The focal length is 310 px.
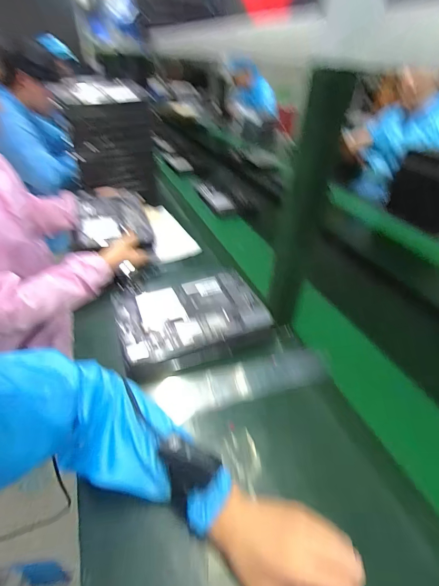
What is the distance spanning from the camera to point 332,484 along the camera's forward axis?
372 mm

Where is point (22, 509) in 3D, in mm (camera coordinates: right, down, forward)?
(-664, 729, 1042)

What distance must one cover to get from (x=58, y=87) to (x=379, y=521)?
51.31 inches

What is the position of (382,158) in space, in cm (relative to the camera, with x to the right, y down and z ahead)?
(71.0, -58.4, 134.5)

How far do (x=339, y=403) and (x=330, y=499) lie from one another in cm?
11.8

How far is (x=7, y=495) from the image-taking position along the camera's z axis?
1066mm

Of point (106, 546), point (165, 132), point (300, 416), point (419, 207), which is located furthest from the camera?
point (165, 132)

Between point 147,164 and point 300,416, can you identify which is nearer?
point 300,416

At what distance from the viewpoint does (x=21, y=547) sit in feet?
1.959

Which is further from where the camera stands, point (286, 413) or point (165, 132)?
point (165, 132)

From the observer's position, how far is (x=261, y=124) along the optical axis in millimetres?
2200

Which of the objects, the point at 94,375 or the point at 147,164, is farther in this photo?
the point at 147,164

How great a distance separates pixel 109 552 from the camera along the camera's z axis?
1.155ft

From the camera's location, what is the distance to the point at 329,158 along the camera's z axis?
1.320 metres

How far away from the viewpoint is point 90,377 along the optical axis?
405 mm

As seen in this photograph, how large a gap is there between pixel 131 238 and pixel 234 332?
35.8 centimetres

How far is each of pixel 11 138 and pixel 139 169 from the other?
637 mm

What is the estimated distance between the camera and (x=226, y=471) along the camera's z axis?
33.8 centimetres

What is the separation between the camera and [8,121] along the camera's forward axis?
48.69 inches

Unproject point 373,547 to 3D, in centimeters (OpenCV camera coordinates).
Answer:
(16.1, 26.6, 32.3)

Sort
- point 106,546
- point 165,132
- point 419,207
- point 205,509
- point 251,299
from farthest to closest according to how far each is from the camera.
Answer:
point 165,132 > point 419,207 > point 251,299 > point 106,546 > point 205,509

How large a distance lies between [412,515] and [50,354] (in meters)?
0.444

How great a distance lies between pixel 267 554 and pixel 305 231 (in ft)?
2.553
